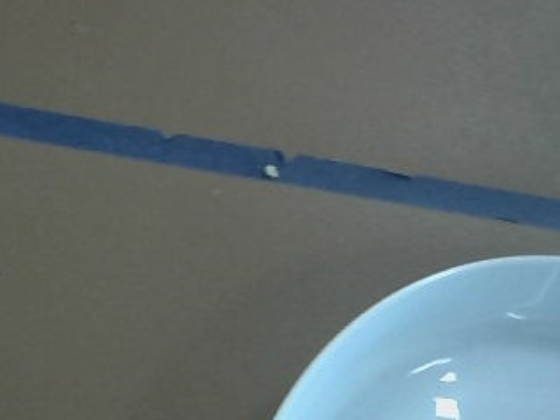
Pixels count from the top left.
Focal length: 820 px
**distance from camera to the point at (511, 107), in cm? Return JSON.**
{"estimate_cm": 25.1}

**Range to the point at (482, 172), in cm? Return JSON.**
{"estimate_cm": 23.8}

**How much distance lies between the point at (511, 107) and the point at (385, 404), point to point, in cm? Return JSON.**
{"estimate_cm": 10.5}

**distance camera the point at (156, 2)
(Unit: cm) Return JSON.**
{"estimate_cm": 23.1}

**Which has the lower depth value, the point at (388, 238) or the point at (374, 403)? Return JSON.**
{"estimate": "point at (374, 403)"}

